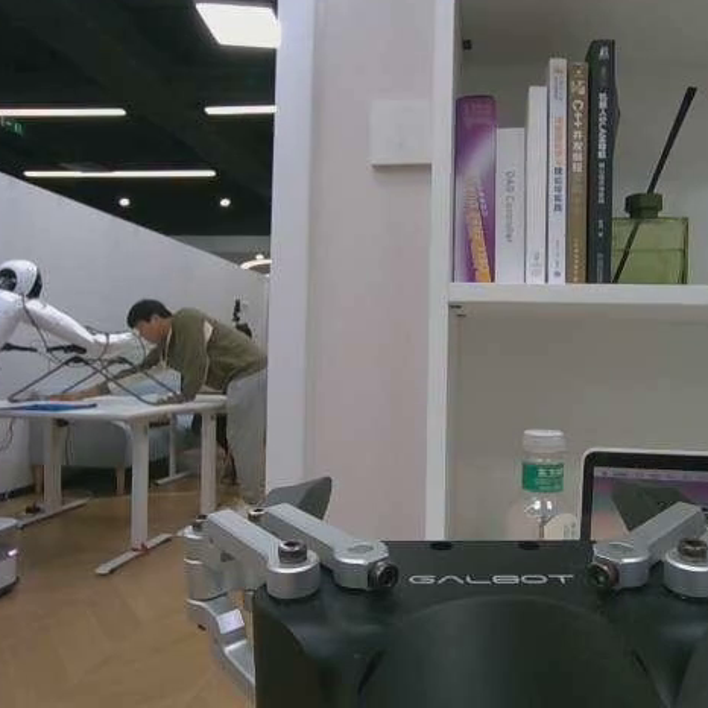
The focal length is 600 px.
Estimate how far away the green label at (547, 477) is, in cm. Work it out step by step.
True size ≈ 3.8 cm
Opposite edges: (523, 477), (562, 477)
Size in pixels = 562 − 523 = 39 px
Distance = focal length × true size / size in pixels = 600 × 3.8 / 39 = 58.5 cm
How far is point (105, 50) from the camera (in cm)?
500.8
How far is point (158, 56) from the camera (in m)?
5.580
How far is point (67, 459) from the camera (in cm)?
420.3
